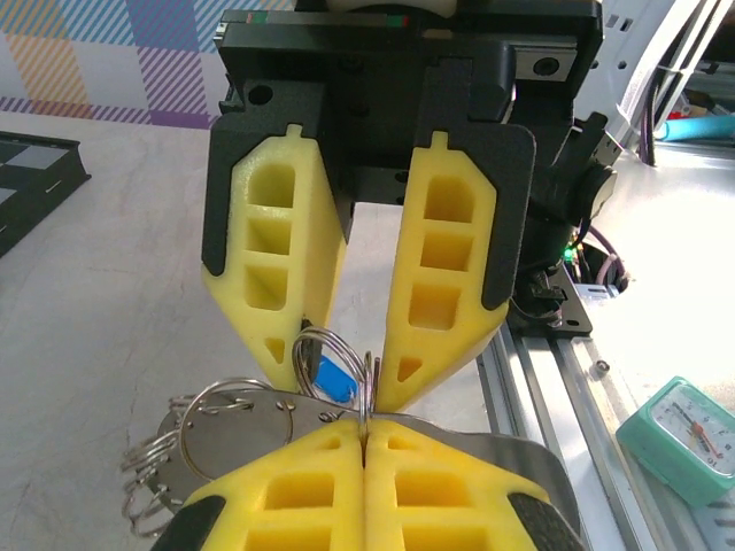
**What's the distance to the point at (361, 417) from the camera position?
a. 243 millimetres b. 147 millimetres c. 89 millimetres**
c. 89 millimetres

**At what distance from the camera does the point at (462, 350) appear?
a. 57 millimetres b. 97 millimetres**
b. 97 millimetres

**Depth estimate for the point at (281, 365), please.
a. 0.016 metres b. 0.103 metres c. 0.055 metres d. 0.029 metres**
b. 0.103 metres

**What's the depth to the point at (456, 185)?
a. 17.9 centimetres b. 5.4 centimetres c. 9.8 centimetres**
c. 9.8 centimetres

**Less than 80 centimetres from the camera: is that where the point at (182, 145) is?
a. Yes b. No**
a. Yes

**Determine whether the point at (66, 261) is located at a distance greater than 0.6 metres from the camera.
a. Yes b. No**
b. No

